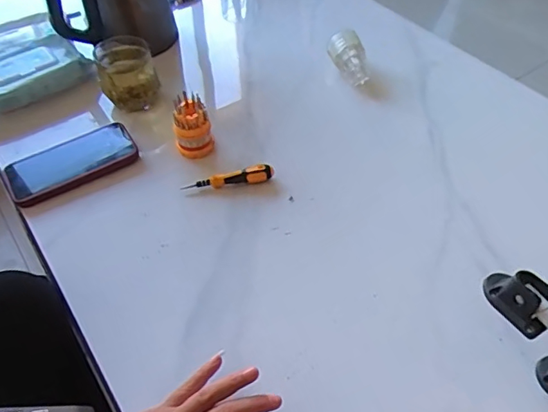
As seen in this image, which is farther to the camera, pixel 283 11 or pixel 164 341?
pixel 283 11

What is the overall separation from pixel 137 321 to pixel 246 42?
0.75 metres

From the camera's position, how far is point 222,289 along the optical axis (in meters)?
0.54

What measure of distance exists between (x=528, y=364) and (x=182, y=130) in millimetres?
460

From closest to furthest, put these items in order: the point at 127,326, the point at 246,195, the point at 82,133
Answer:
the point at 127,326 < the point at 246,195 < the point at 82,133

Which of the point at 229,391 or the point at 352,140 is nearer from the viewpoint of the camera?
the point at 229,391

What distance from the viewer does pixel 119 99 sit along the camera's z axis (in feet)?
2.39

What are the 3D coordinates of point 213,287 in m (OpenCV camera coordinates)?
(-0.065, 0.087, 0.545)

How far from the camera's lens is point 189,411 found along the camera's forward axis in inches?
16.60

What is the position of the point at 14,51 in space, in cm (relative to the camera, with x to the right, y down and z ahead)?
(-41.3, -24.5, 80.9)

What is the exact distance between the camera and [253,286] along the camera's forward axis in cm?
54.1

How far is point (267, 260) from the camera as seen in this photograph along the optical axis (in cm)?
56.2

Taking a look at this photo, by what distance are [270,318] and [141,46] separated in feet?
1.41

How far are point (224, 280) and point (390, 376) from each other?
196 mm

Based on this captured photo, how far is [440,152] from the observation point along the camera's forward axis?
656 millimetres

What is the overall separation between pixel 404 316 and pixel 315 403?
0.13m

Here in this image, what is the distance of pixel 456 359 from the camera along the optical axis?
48.3 centimetres

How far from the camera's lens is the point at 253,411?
42.7 cm

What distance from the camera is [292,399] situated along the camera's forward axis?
1.523 feet

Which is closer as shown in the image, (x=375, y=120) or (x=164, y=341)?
(x=164, y=341)

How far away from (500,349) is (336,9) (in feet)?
2.24

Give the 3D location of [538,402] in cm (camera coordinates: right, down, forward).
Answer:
(23.5, 17.5, 45.1)

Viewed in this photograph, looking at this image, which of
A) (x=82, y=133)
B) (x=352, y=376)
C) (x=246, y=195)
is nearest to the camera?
(x=352, y=376)
